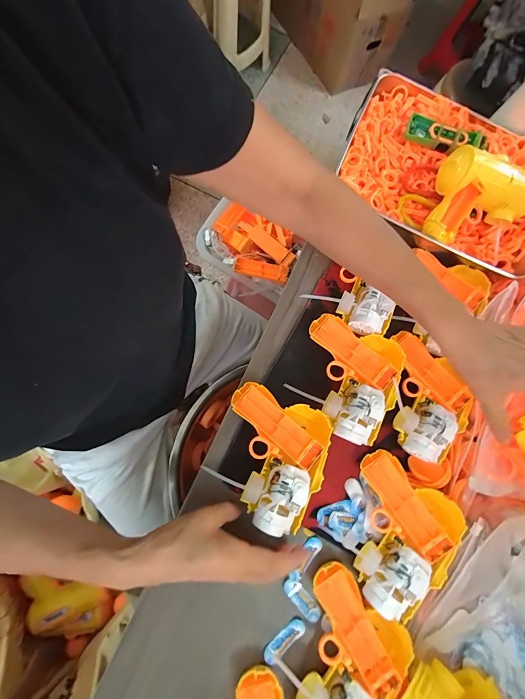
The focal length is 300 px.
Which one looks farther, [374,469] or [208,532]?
[374,469]

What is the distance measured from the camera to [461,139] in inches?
15.76

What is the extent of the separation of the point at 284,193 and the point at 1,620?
76.6 centimetres

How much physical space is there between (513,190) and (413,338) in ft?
0.738

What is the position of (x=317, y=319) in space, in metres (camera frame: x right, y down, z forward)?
(0.073, -0.042, 0.395)

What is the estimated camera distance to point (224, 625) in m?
0.346

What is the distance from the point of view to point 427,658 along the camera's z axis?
1.088 feet

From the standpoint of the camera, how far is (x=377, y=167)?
1.368ft

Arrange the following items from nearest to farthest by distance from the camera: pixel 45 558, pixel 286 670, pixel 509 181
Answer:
1. pixel 45 558
2. pixel 286 670
3. pixel 509 181

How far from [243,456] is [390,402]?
0.186 meters

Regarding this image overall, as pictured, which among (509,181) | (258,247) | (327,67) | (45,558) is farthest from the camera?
(327,67)

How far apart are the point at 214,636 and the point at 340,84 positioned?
1.790 metres

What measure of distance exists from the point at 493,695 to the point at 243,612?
265 millimetres

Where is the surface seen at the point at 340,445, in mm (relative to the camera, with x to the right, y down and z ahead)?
(97, 117, 376)

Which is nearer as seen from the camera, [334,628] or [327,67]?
[334,628]

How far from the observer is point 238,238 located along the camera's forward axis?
2.172ft

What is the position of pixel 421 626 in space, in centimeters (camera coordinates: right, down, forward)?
(18.0, 30.9, 34.6)

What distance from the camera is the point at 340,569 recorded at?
0.339 metres

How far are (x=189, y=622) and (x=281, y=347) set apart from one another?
12.88 inches

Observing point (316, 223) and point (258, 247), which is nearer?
point (316, 223)

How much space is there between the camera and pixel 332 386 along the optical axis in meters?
0.374

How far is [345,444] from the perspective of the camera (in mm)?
379

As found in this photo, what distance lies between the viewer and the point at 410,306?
288mm
